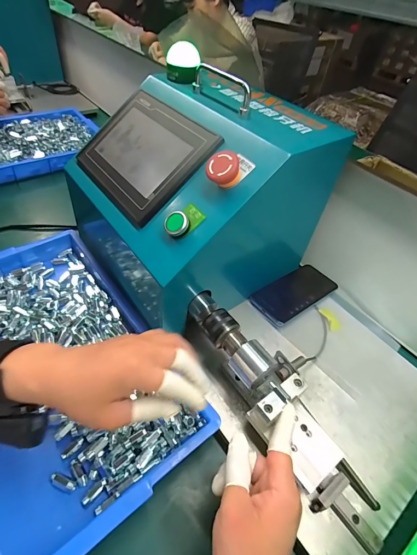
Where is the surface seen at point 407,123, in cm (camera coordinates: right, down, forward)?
(120.5, -94.1, 190.1)

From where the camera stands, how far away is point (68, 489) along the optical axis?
35.1 cm

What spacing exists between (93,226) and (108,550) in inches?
18.72

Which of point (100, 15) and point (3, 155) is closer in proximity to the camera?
point (3, 155)

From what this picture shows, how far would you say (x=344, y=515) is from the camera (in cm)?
34.0

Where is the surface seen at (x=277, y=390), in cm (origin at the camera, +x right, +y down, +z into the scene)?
(7.4, 12.2, 35.3)

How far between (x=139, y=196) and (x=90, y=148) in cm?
14.8

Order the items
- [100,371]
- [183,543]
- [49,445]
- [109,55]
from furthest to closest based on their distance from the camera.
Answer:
[109,55]
[49,445]
[183,543]
[100,371]

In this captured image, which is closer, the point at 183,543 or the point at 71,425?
the point at 183,543

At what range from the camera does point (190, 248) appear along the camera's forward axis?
1.161 feet

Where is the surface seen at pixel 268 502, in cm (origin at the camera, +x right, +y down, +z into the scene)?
(5.0, 18.9, 27.9)

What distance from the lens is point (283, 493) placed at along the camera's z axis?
0.285m

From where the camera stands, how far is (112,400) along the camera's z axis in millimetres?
280

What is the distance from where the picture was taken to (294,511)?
11.11 inches

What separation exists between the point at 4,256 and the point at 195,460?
429 mm

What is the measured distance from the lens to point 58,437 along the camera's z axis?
0.377m

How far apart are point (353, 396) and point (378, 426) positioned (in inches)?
1.67

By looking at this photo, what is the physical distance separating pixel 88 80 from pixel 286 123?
1.029 meters

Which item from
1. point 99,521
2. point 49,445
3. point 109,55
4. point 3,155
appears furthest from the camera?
point 109,55

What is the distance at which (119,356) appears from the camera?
0.923 feet

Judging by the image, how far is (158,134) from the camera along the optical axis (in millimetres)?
420

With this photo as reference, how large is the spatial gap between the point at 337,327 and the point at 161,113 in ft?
1.375

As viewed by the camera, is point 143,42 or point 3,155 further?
point 143,42
